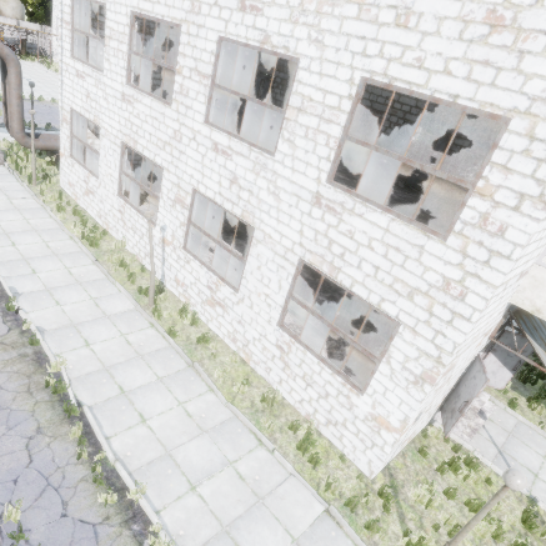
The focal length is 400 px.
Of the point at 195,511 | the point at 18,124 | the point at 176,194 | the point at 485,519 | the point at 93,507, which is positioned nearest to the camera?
the point at 93,507

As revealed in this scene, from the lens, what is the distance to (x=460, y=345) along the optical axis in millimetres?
7611

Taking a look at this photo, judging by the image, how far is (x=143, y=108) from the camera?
13.3m

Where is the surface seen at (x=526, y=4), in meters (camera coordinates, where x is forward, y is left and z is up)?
(6.13, -3.62, 3.84)

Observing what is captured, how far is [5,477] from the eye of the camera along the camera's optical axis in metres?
7.11

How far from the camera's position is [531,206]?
21.1 ft

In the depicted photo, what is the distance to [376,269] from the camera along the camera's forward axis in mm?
8415

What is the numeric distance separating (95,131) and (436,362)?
18228 millimetres

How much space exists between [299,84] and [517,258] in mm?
5628

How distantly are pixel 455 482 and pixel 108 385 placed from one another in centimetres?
906

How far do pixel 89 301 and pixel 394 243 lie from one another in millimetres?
9316

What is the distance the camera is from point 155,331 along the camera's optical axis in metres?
11.9

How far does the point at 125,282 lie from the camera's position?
1371 cm

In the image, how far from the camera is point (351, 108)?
8265 millimetres

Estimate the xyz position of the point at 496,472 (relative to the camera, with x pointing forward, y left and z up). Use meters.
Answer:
(10.69, -5.96, -5.37)

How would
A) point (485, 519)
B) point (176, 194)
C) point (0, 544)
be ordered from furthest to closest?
point (176, 194)
point (485, 519)
point (0, 544)

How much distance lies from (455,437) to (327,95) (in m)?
9.67

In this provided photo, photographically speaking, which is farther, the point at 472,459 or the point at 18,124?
the point at 18,124

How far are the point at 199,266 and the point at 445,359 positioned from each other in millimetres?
7703

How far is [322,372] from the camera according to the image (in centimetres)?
986

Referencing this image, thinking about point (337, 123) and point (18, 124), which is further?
point (18, 124)

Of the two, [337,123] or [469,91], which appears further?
[337,123]

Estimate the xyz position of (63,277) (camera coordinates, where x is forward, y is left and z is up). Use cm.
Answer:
(1298, 699, -19)
